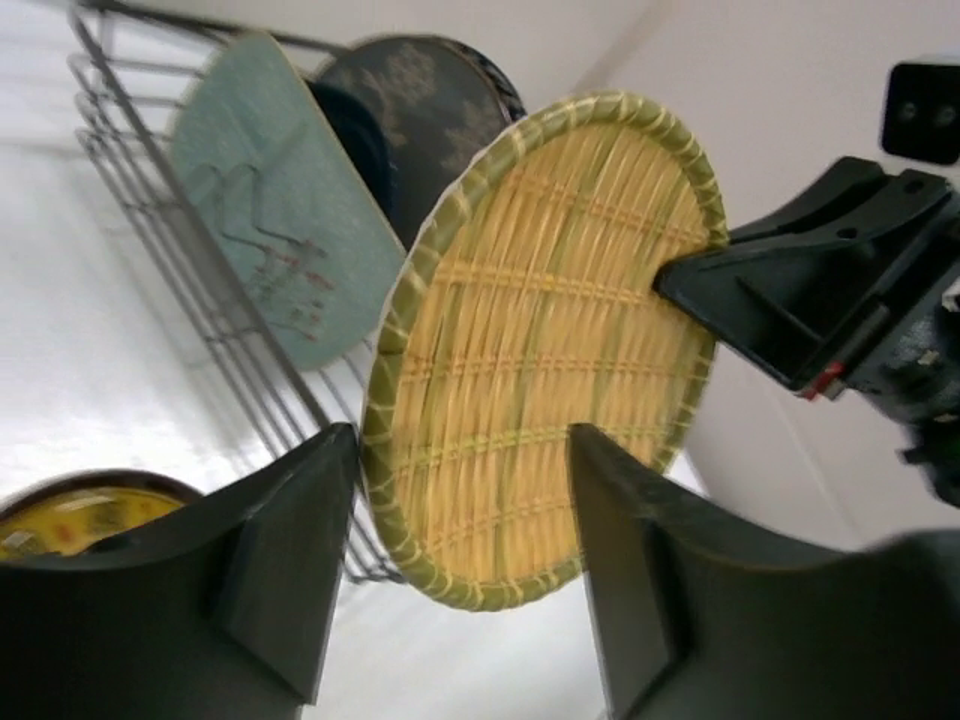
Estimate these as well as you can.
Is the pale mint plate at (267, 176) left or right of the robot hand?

The answer is left.

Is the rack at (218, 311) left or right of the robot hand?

Left, that's it.

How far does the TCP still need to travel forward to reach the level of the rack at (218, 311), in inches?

8.9 inches or so.

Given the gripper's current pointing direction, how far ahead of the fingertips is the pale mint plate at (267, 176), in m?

Close to 0.268 metres.

